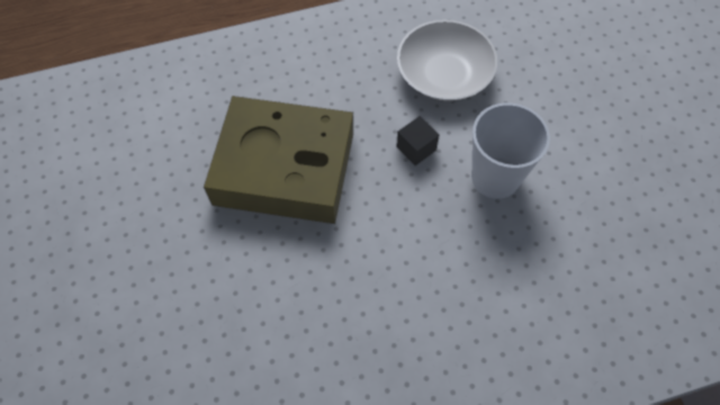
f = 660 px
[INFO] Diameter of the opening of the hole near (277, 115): 0.5 inches
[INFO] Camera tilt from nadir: 27 deg
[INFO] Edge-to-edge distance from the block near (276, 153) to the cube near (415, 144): 2.2 inches
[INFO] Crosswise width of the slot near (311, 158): 0.8 inches
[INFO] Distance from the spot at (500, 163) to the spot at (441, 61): 9.4 inches
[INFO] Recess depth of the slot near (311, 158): 0.7 inches
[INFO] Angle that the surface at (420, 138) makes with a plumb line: 89 deg
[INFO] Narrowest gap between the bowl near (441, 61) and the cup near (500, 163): 2.8 inches
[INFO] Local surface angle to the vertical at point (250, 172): 90 deg
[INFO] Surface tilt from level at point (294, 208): 90 deg
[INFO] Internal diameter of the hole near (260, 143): 1.9 inches
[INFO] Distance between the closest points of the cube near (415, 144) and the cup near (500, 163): 1.8 inches
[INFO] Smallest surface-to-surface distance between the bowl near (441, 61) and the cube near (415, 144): 1.4 inches
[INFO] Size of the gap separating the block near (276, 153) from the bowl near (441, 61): 3.5 inches
